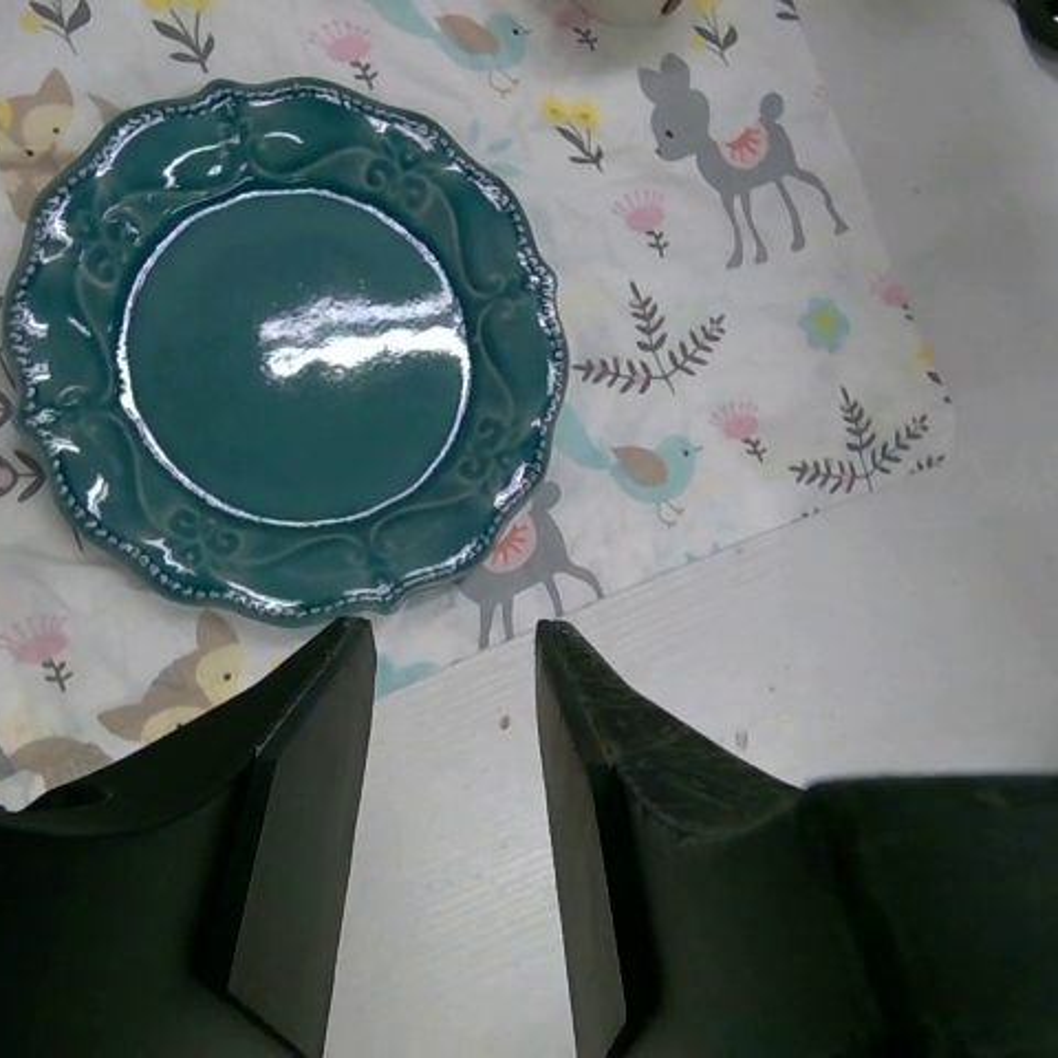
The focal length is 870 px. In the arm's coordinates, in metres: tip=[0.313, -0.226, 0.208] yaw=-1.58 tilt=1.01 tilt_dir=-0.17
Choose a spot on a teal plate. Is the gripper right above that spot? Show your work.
Teal plate: pixel (287, 340)
Where the gripper would land: (348, 634)
Error right in the picture ≈ -0.025 m
Error up in the picture ≈ 0.112 m
Picture right, in the arm's axes = (cos(yaw), sin(yaw)) = (cos(-1.58), sin(-1.58)) = (-0.009, -1.000)
Picture up, in the arm's axes = (-sin(yaw), cos(yaw)) = (1.000, -0.009)
Move = error right × picture right + error up × picture up = -0.025 × (-0.009, -1.000) + 0.112 × (1.000, -0.009) = (0.112, 0.024) m
New position = tip + move = (0.313, -0.226) + (0.112, 0.024) = (0.425, -0.202) m
Distance to move = √(0.112² + 0.024²) = 0.115 m
Lined up (within 0.02 m)? 0.115 ≥ 0.02, so no
